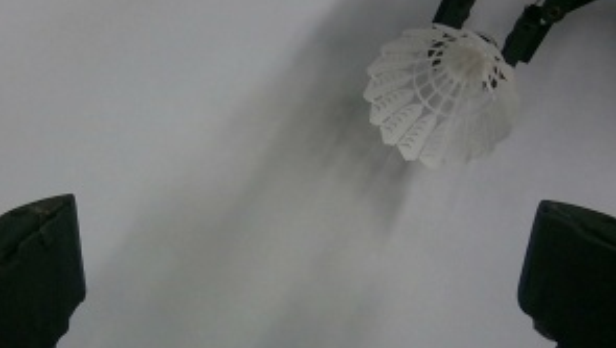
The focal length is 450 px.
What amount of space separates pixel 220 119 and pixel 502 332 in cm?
19.2

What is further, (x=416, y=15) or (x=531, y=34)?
(x=416, y=15)

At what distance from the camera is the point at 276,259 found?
23.3 cm

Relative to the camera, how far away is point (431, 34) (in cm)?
23.0

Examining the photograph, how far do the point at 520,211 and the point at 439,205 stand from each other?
4.5 cm

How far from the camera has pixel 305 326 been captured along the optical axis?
0.22 meters

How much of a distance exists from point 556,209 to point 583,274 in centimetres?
1.2

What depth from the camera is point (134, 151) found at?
0.26m

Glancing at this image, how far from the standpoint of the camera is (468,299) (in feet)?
0.77

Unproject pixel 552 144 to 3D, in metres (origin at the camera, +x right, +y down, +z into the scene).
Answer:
(0.146, -0.017, 0.292)

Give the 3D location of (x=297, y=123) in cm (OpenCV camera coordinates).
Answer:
(-0.7, -3.0, 28.1)

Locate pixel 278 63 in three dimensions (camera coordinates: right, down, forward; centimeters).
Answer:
(-2.0, -7.4, 30.7)

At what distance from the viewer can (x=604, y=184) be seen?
27.9 centimetres

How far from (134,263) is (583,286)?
199 millimetres

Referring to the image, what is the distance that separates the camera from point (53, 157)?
252 mm

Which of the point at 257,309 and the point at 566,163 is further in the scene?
the point at 566,163

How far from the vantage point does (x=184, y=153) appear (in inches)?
10.32

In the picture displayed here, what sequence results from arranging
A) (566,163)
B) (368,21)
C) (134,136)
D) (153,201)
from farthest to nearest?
(368,21) → (566,163) → (134,136) → (153,201)

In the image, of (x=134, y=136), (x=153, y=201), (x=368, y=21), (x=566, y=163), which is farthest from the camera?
(x=368, y=21)

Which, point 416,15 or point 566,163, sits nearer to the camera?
point 566,163

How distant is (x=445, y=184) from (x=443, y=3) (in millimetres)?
97

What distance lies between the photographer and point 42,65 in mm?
287

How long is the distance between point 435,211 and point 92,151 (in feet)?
0.65
